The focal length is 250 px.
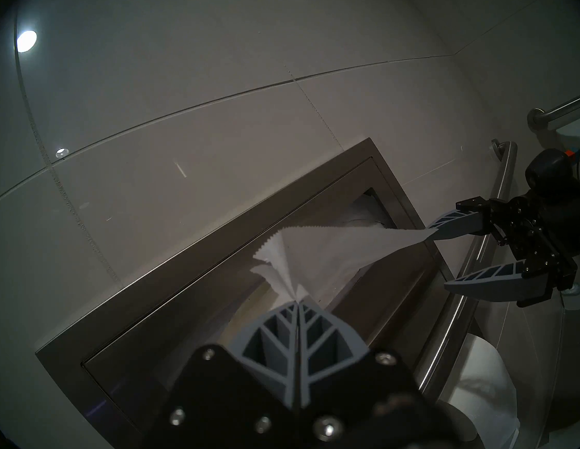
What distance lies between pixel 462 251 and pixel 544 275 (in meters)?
0.30

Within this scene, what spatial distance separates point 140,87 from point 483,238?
498 mm

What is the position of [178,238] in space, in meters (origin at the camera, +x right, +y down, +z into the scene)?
(-0.095, 0.011, 0.210)

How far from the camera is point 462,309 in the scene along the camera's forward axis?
274 mm

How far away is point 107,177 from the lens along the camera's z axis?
195 millimetres

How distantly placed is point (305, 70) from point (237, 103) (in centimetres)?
14.0

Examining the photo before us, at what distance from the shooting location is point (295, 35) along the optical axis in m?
0.37

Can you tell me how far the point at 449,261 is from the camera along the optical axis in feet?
1.29

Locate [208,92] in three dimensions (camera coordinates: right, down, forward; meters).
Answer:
(-0.089, -0.144, 0.265)

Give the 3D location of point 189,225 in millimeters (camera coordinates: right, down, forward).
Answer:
(-88, 0, 218)

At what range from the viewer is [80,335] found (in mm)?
151

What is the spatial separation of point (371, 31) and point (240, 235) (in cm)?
56.6

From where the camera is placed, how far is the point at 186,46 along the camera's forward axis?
267mm

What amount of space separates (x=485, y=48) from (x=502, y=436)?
113.9 centimetres

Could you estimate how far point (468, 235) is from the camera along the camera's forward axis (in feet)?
1.49

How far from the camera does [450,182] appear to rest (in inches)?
18.85

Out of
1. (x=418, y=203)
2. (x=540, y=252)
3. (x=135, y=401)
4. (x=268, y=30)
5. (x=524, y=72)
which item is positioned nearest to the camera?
(x=135, y=401)

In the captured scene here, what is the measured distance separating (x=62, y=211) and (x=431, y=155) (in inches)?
21.81

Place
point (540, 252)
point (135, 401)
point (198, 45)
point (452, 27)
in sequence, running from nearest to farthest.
point (135, 401) → point (540, 252) → point (198, 45) → point (452, 27)

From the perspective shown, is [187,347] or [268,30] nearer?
[187,347]

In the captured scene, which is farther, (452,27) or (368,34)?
(452,27)

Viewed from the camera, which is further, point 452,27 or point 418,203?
point 452,27

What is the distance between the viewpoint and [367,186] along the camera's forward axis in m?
0.34
